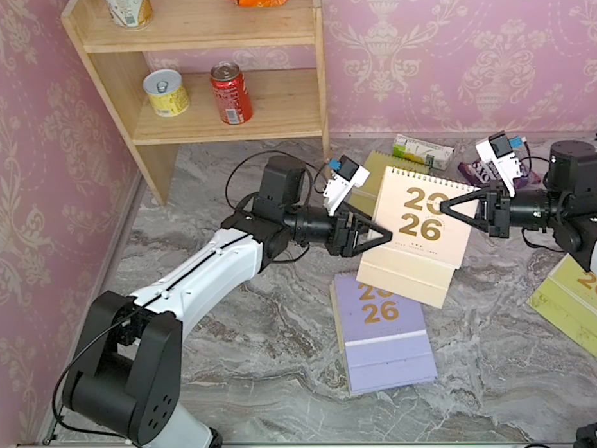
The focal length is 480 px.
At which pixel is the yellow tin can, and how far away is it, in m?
(165, 89), 0.938 m
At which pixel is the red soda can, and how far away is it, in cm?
(232, 91), 88.3 cm
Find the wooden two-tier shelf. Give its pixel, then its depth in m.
(185, 17), 0.821 m
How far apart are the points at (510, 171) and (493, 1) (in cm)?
44.7
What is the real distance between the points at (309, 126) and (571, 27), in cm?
60.3
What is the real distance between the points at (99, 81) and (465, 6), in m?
0.711
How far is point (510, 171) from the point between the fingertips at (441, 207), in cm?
11.7
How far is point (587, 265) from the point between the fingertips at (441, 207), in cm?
22.2
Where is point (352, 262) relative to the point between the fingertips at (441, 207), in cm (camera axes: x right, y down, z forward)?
-14.0, 13.0, 26.0
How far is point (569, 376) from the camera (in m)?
0.853
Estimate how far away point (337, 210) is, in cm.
73.6
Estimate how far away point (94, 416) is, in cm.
45.6
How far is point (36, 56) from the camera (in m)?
0.825
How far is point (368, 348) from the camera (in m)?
0.854
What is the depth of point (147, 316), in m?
0.474
